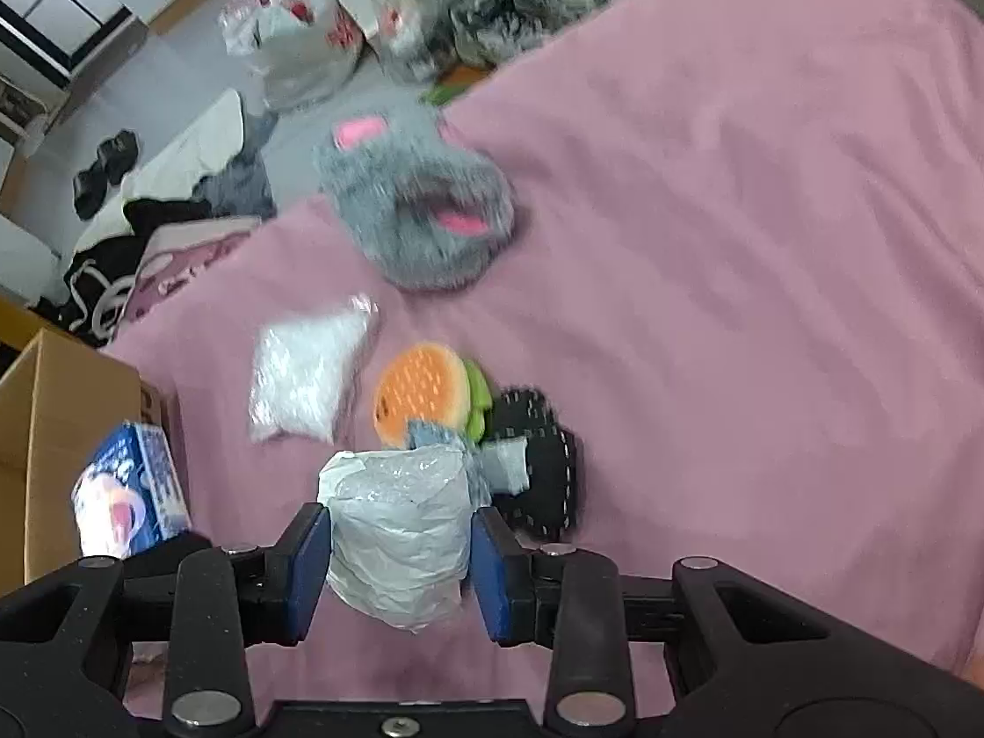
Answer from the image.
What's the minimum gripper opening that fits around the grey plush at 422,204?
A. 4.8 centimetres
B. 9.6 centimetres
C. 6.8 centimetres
B
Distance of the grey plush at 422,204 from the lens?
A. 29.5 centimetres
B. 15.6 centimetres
A
